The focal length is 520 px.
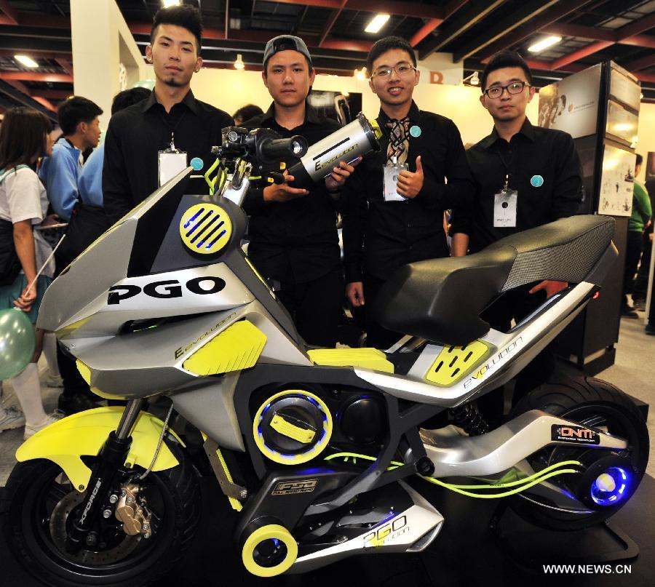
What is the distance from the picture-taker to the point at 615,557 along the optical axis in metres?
1.62

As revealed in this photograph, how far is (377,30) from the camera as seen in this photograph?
944 centimetres

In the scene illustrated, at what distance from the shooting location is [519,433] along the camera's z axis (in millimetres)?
1491

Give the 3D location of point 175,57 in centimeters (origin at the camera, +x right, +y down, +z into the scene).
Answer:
(-54, -84, 187)

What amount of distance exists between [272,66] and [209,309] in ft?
3.55

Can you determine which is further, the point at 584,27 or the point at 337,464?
the point at 584,27

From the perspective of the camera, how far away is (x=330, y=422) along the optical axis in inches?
55.1

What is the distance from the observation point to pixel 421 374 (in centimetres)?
151

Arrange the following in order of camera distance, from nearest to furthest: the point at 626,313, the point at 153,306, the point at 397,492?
the point at 153,306
the point at 397,492
the point at 626,313

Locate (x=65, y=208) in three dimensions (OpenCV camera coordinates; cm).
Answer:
(-135, -44, 270)

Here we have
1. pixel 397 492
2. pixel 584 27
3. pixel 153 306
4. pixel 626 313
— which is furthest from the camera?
pixel 584 27

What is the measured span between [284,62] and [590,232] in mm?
1185

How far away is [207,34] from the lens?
355 inches

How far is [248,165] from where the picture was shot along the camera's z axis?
134 cm

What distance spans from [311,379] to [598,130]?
3052 millimetres

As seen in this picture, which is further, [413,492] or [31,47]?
[31,47]

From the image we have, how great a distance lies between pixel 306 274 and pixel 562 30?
9.06 m

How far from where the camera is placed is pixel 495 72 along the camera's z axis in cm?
213

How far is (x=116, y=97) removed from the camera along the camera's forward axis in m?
2.81

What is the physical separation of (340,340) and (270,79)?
1765mm

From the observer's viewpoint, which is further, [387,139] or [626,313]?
[626,313]

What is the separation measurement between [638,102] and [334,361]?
3867 mm

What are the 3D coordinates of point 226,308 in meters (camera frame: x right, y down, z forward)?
(-0.25, 0.04, 1.28)
